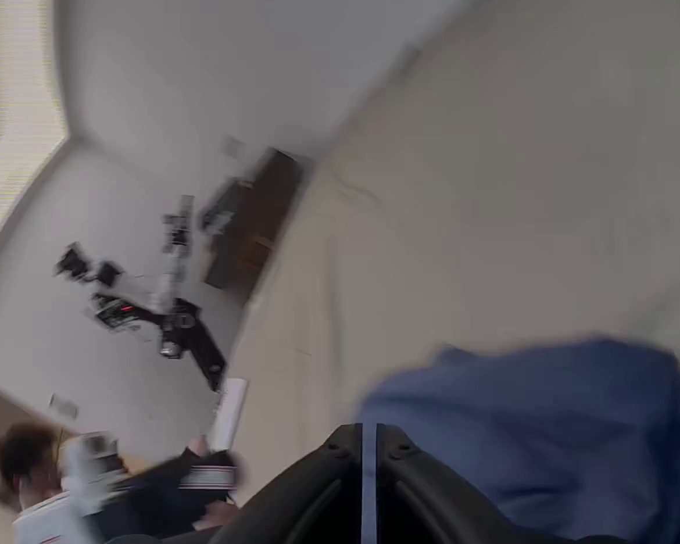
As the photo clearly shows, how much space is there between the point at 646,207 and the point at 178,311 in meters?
1.803

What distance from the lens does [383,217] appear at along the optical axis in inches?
17.88

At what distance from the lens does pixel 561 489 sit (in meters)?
0.111

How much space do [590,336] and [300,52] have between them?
5.069 feet

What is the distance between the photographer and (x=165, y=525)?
161 mm

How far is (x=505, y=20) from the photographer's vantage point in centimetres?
38.6

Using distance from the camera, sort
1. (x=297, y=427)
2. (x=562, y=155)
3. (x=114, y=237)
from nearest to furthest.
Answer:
(x=562, y=155), (x=297, y=427), (x=114, y=237)

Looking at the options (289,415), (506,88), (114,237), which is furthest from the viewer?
(114,237)

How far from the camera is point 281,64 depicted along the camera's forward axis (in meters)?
1.338

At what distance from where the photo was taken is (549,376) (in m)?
0.150

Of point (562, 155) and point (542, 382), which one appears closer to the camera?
point (542, 382)

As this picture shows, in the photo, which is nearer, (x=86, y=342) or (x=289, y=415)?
(x=289, y=415)

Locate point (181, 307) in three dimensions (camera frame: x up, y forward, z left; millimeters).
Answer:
(-176, 1609, 833)

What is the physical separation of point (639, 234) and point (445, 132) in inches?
12.51

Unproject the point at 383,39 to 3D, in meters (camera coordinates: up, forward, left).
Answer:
(0.944, 1.126, -0.155)

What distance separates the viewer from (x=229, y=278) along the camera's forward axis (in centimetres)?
238.3

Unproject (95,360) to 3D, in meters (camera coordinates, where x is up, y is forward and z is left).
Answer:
(-0.543, 1.755, 1.630)

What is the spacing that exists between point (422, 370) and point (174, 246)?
1561mm

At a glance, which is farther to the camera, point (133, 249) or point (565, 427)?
point (133, 249)

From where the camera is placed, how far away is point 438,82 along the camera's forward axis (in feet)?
1.663

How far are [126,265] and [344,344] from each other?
7.708 ft

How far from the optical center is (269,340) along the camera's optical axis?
72.2cm

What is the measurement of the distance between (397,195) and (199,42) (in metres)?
1.512
